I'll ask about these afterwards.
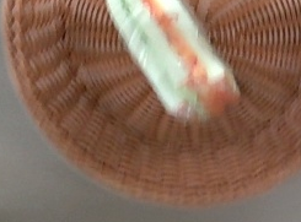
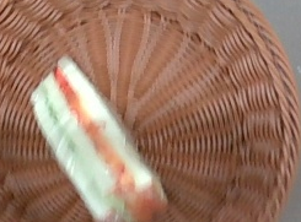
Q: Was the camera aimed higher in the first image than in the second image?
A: no
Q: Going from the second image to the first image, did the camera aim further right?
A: no
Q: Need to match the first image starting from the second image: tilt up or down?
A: down
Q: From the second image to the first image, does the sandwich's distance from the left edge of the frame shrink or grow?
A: grow
